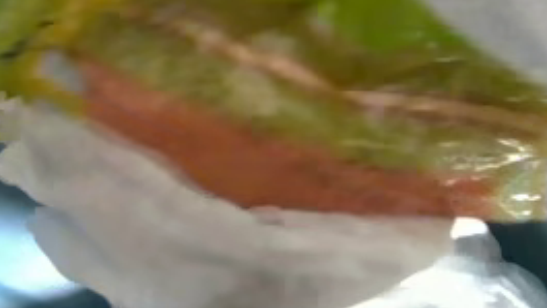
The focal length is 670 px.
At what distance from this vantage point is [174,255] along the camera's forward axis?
0.265 feet

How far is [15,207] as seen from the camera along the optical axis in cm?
9.9

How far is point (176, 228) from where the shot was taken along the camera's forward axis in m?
0.08

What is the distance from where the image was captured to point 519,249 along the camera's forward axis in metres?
0.13

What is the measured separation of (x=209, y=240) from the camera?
0.265 feet

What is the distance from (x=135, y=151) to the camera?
8.1 centimetres
